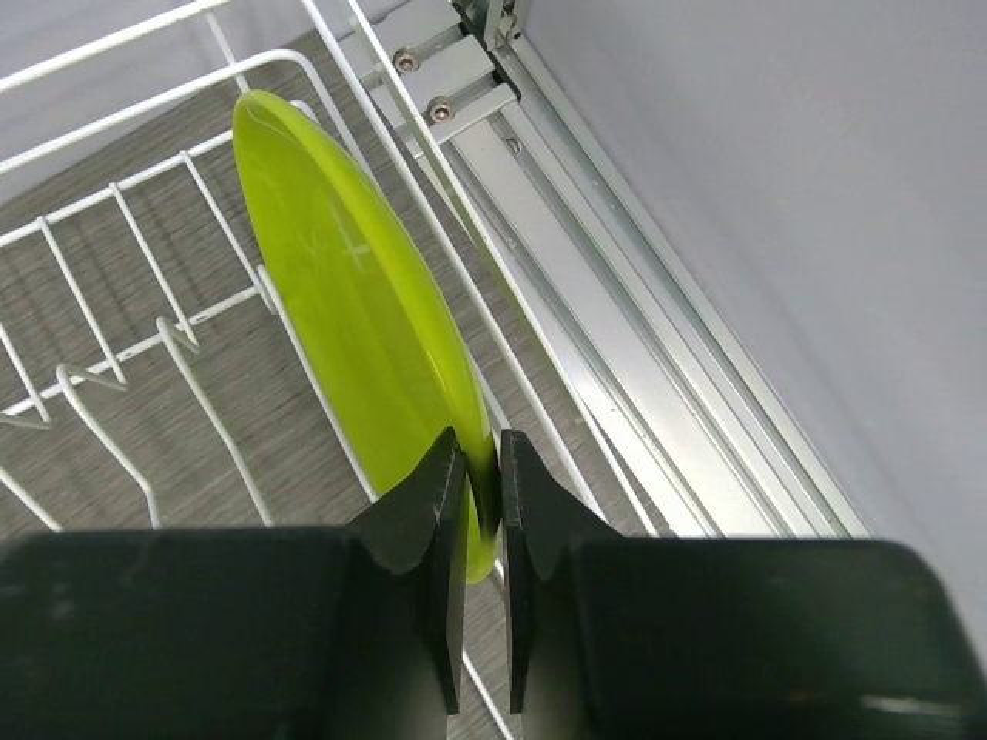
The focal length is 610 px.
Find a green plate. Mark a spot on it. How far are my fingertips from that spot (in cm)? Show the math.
Where the fingertips would meet: at (484, 442), depth ≈ 14.9 cm
Green plate: at (355, 324), depth ≈ 19.3 cm
Ahead = object depth - fingertip depth = 19.3 - 14.9 = 4.4 cm
Right of the fingertips ≈ -4.2 cm
Down from the fingertips ≈ -3.2 cm
Total distance = √(ahead² + right² + down²) = √(4.4² + (-4.2)² + (-3.2)²) = 6.9 cm
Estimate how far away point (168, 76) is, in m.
0.237
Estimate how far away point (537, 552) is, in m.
0.072
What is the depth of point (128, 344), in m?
0.247
